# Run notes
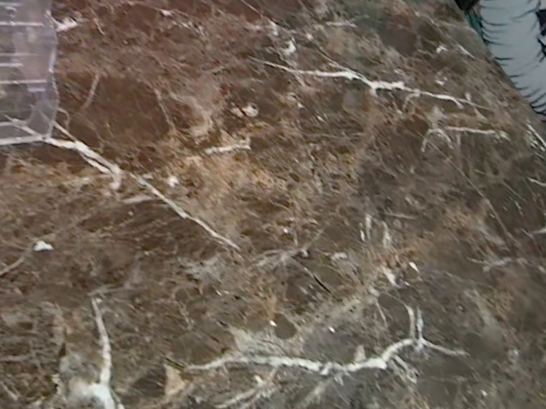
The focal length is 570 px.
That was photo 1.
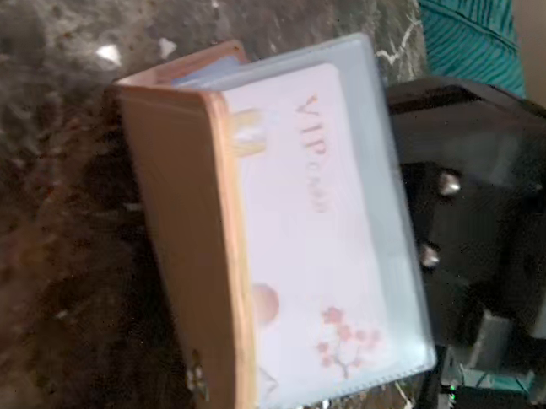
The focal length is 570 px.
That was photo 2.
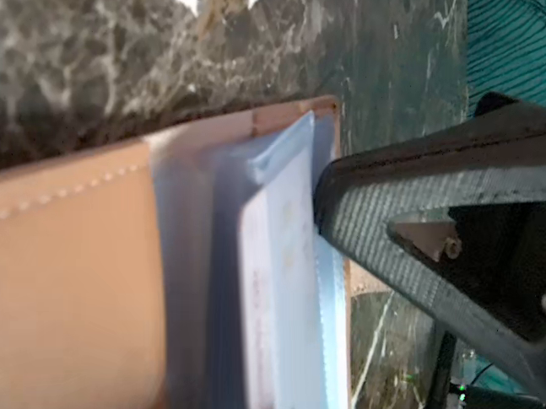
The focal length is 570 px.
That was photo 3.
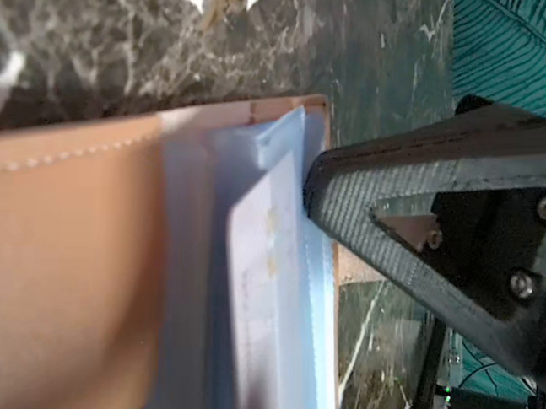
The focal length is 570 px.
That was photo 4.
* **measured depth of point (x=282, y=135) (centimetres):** 13
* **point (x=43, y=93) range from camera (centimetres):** 7
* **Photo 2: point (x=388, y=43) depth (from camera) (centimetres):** 45
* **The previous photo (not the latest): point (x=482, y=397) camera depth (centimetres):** 41
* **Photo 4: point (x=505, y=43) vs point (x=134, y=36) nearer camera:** point (x=134, y=36)
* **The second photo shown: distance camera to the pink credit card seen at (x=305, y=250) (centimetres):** 13
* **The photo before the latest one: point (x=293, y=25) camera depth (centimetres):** 14
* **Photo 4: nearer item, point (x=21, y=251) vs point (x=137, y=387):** point (x=21, y=251)
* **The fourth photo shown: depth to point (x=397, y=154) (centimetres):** 15
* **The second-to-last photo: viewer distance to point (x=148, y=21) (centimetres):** 9
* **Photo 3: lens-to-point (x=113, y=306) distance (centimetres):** 7
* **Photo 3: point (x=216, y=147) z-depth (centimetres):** 10
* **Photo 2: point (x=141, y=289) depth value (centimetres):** 16
